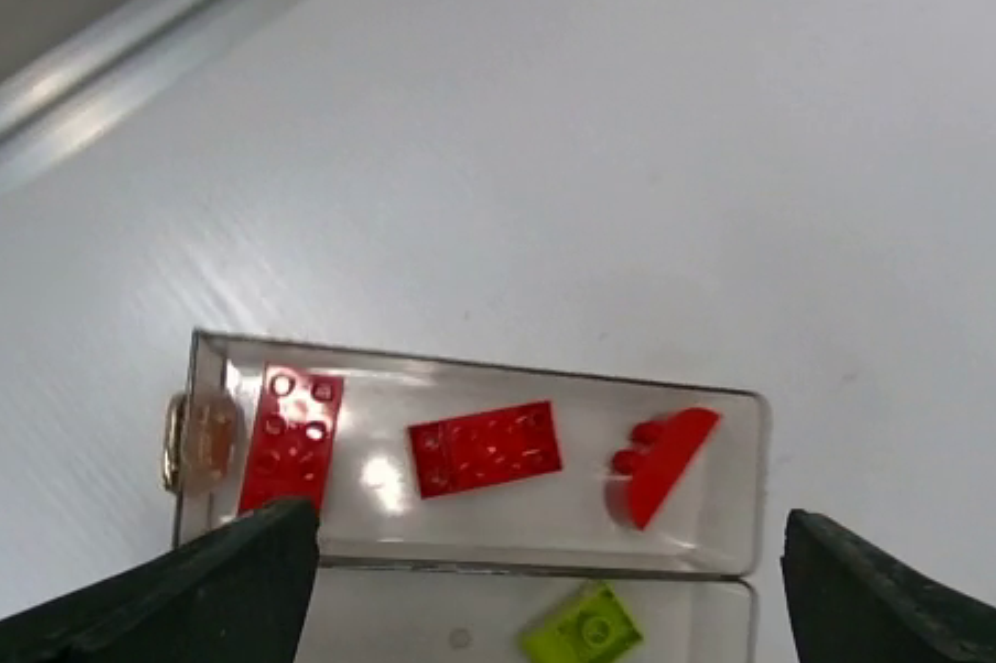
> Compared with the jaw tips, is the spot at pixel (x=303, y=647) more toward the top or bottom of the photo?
bottom
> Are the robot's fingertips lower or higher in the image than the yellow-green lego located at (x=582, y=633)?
higher
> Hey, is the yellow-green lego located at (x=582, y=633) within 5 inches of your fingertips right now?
no
